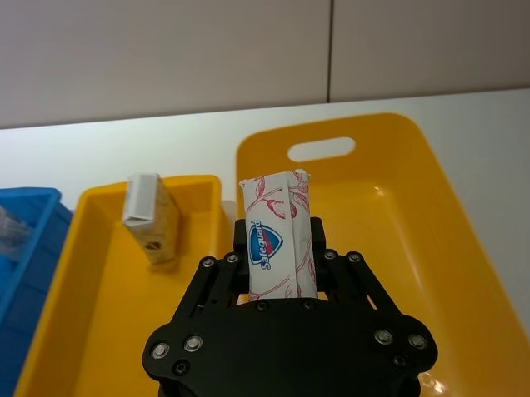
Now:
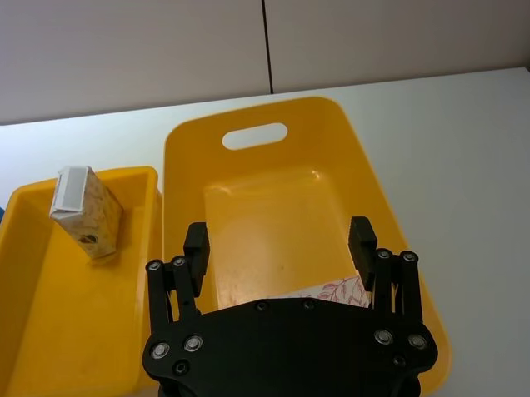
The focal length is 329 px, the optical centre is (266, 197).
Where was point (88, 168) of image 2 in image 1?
[157, 175]
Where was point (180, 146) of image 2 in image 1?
[247, 157]
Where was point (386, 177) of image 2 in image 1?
hidden
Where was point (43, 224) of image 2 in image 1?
[106, 226]
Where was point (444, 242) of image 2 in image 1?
[519, 272]
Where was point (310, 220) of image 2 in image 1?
[372, 239]
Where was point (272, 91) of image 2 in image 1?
[328, 100]
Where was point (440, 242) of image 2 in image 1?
[515, 271]
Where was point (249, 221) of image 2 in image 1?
hidden
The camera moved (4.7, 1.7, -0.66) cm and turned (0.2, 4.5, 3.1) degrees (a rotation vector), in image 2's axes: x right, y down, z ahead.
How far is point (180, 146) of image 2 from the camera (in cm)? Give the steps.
In image 1: (247, 157)
Lens distortion: small
Without the rotation = (247, 157) rotated by (-0.2, -4.5, -3.1) degrees = (219, 160)
Parallax in x = 219 - 180 = 39 px
Pixels from centre = 219 - 266 = -47 px
Depth = (focal length · move right - pixels from centre · move ahead) / parallax = (329 · 4.7 - (-47) · (-0.66)) / 39 = (1546.3 - 31.02) / 39 = 1515.28 / 39 = 38.9 cm
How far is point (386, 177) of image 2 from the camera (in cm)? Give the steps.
In image 1: hidden, so can't triangulate
Depth ≈ 47.0 cm
